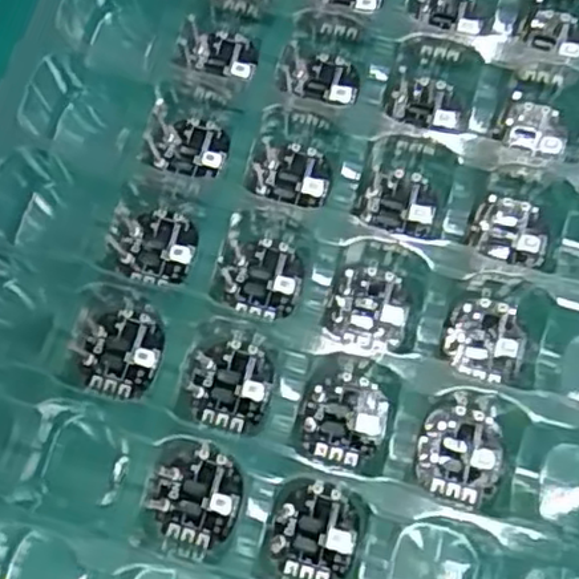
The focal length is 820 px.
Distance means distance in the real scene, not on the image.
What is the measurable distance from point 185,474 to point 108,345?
4.1 centimetres

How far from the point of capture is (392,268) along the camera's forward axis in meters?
0.235

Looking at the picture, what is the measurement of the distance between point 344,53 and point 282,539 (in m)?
0.142

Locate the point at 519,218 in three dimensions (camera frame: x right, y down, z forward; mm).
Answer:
(66, -21, 238)

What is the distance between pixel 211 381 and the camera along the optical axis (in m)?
0.229

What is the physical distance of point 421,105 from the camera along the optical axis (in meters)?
0.246

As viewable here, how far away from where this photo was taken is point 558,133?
24.4cm

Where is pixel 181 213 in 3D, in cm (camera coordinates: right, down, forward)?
(-3.2, -2.2, 23.7)

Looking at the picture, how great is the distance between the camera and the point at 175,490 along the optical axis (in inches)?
8.78

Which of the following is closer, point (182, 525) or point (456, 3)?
point (182, 525)

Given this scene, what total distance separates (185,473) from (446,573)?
0.238 ft

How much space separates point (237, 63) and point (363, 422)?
4.45 inches

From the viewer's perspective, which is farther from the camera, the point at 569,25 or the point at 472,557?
the point at 569,25

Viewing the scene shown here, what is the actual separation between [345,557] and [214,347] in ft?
0.211

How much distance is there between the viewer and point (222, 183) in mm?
239

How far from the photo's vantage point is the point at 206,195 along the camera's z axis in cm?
23.8

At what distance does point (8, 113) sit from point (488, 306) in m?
0.143

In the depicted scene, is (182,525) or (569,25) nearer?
(182,525)

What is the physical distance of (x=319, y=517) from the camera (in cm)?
22.3

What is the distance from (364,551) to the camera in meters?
0.222

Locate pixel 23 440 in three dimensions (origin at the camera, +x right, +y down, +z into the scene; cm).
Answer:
(-6.9, 3.9, 21.4)
